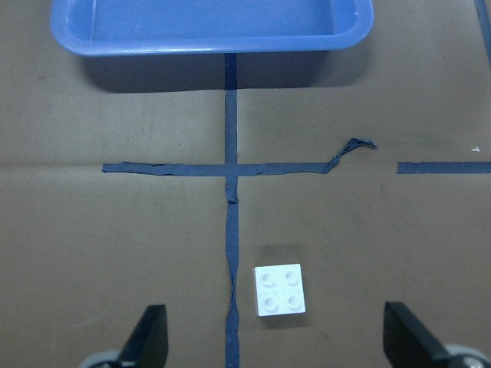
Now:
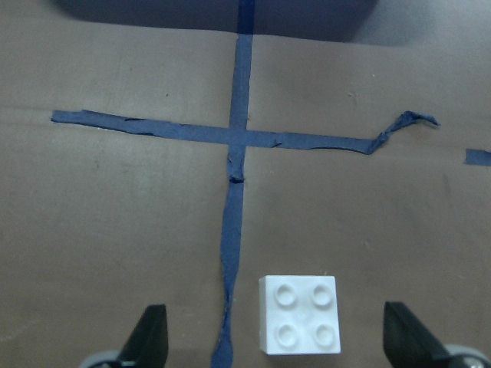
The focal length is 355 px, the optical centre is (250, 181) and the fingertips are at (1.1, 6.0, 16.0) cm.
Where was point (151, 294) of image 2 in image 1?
[183, 284]
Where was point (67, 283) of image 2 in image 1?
[128, 281]
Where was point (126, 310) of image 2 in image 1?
[169, 296]
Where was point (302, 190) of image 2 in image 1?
[279, 204]
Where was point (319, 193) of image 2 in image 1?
[291, 205]
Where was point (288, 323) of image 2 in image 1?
[270, 296]
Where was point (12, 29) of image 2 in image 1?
[64, 105]
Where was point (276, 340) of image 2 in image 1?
[264, 307]
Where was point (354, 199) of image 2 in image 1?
[315, 208]
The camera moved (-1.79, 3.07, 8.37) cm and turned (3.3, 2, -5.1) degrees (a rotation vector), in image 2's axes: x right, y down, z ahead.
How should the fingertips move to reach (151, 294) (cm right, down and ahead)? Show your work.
In image 1: (183, 284)
Lens distortion: small
Corrected for the turn = (183, 284) rotated by (-3.3, -2, 5.1) degrees = (159, 300)
Disparity in x = 159 - 151 = 8 px, too small to triangulate
Depth by eye ~ 16.8 cm
Right of the camera = (x - centre x) * depth / focal length = (151 - 250) * 16.8 / 355 = -4.7 cm
Down from the camera = (y - centre y) * depth / focal length = (294 - 181) * 16.8 / 355 = 5.3 cm
From the fingertips = (right, down, depth) - fingertips = (-4.7, 5.3, 16.8) - (1.1, 6.0, 16.0) = (-5.8, -0.7, 0.8) cm
Would the fingertips close on that exact spot? no
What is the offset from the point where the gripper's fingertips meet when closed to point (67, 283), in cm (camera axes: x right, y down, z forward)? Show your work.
In image 1: (128, 281)
Lens distortion: small
Corrected for the turn = (128, 281) rotated by (-3.3, -2, 5.1) degrees = (102, 293)
Disparity in x = 102 - 67 = 35 px
Pixels from centre = 102 - 250 = -148 px
Depth = (focal length * move right - pixels from centre * move ahead) / disparity = (355 * (-1.79) - (-148) * 8.37) / 35 = (-635.45 - (-1238.76)) / 35 = 603.31 / 35 = 17.2 cm
Right of the camera = (x - centre x) * depth / focal length = (67 - 250) * 17.2 / 355 = -8.9 cm
Down from the camera = (y - centre y) * depth / focal length = (283 - 181) * 17.2 / 355 = 4.9 cm
From the fingertips = (right, down, depth) - fingertips = (-8.9, 4.9, 17.2) - (1.1, 6.0, 16.0) = (-10.0, -1.1, 1.2) cm
Would the fingertips close on that exact spot? no
